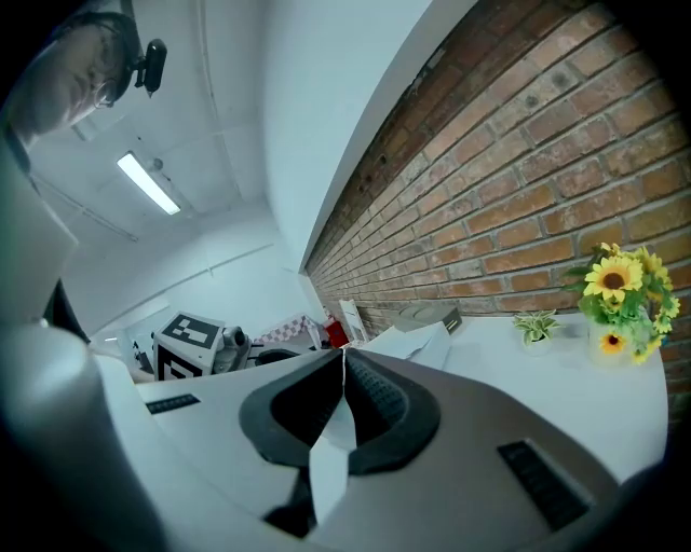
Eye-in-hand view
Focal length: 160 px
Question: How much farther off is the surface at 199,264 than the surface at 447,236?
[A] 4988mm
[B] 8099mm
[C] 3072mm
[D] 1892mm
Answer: D

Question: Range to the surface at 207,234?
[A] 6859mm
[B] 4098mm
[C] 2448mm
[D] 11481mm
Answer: C

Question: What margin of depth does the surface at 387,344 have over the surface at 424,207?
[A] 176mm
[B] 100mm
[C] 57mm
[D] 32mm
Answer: B

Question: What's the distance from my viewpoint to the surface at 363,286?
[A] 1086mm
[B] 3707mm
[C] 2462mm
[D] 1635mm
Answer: A

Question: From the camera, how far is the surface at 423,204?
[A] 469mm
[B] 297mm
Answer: A

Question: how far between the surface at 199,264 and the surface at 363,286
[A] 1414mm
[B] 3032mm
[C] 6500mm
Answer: B

